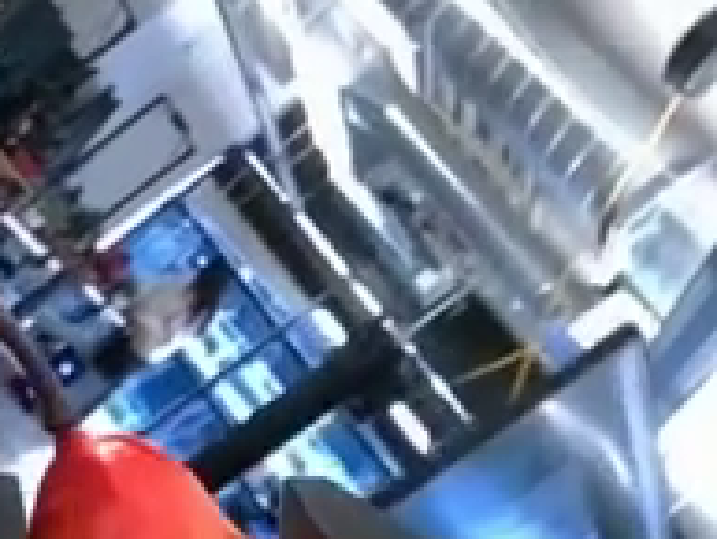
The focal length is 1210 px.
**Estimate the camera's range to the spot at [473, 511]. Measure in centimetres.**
115.1 cm, roughly.

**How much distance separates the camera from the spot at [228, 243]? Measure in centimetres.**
The depth is 580.2 cm.

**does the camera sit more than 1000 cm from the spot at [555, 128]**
no

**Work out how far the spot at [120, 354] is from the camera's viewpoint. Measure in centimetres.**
586.7 cm or so.

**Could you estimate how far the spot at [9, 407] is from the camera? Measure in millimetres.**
Estimated at 6098 mm.

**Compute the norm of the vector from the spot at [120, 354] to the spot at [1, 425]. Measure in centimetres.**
Somewhere around 69.7 cm.

